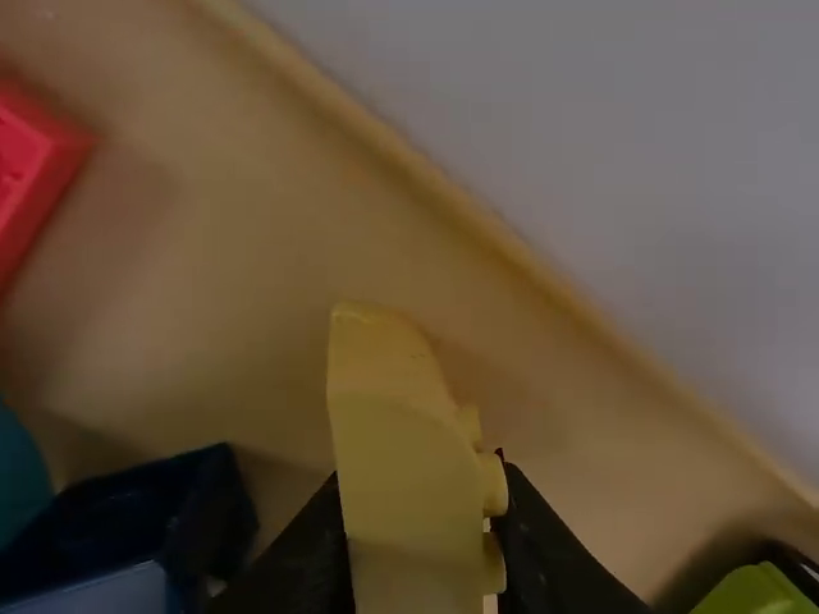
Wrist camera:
what move in the camera's directions, left/right, up/down and forward/back, gets the red block at [32, 166] to where the sloped yellow block at [398, 473] is? Round it. 5 centimeters to the right; 4 centimeters down; 1 centimeter forward
For the tan tray at [428, 172], the stationary target, which direction must the red block at [32, 166] be moved horizontally in the image? right
In this photo, which way must the tan tray at [428, 172] travel vertically to reach the sloped yellow block at [398, 473]: up or down? down
